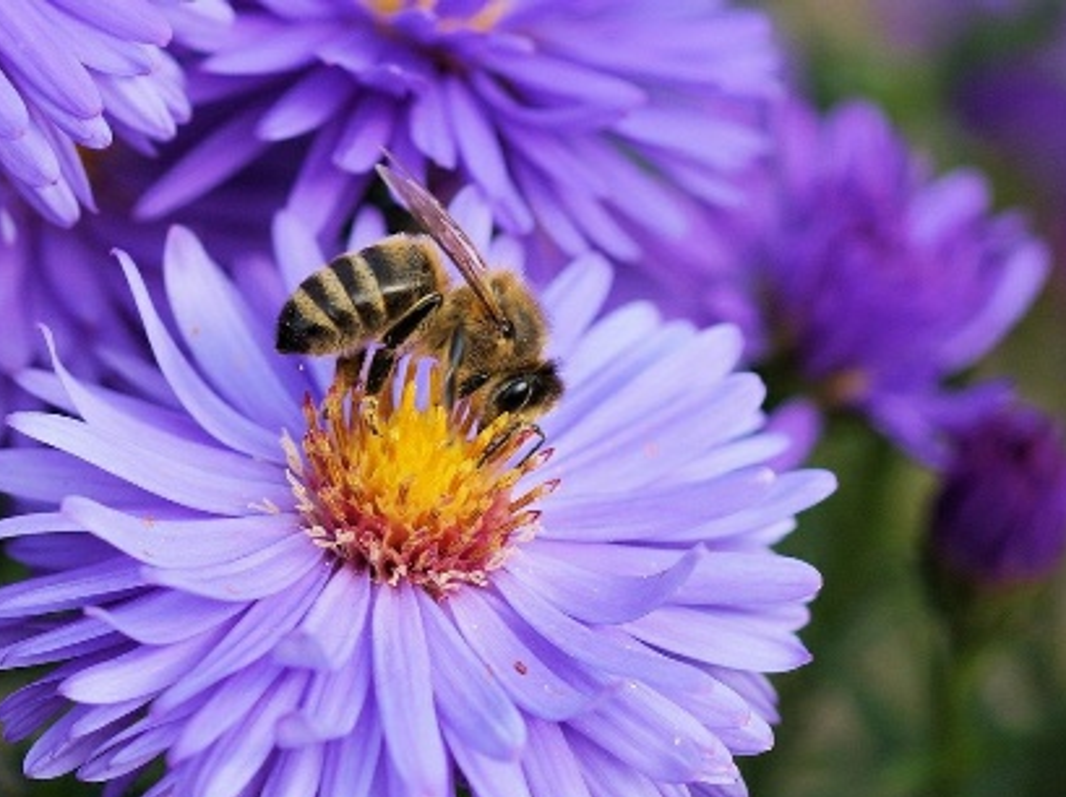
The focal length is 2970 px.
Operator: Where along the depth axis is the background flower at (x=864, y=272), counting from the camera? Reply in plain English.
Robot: Seen from the camera, the background flower at (x=864, y=272) lies at a depth of 0.167 metres.
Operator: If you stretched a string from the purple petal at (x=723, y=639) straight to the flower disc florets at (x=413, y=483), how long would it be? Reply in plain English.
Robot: The purple petal at (x=723, y=639) and the flower disc florets at (x=413, y=483) sit about 0.017 metres from each other.
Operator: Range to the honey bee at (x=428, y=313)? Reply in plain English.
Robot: In camera coordinates, the honey bee at (x=428, y=313) has a depth of 0.136 metres.
